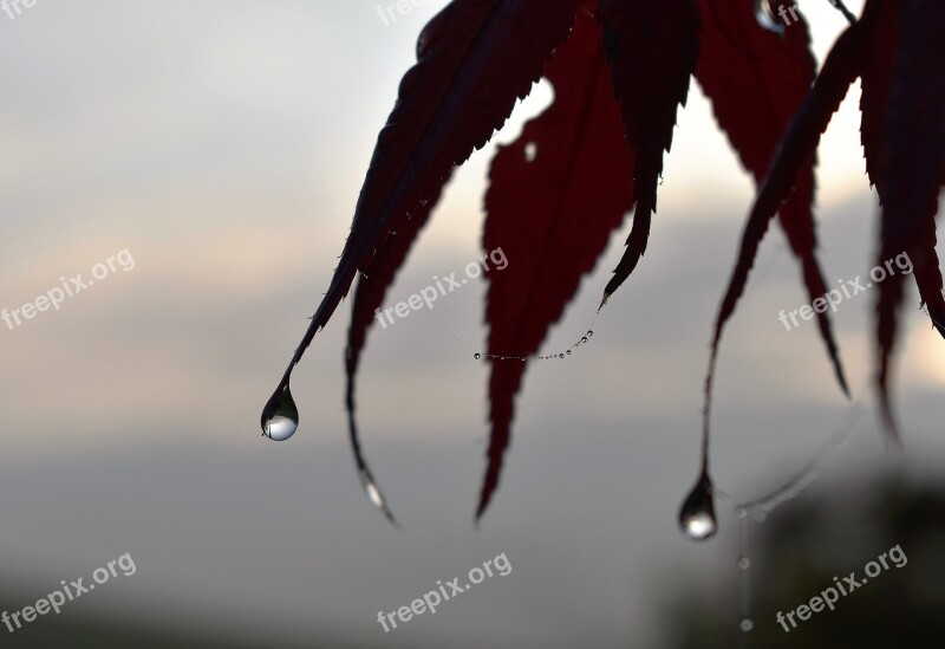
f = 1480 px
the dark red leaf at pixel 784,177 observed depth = 15.9 cm.
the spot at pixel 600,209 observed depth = 21.7 cm.
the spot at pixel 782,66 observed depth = 20.9 cm.
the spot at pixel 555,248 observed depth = 21.4 cm.
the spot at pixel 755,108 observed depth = 21.2 cm.
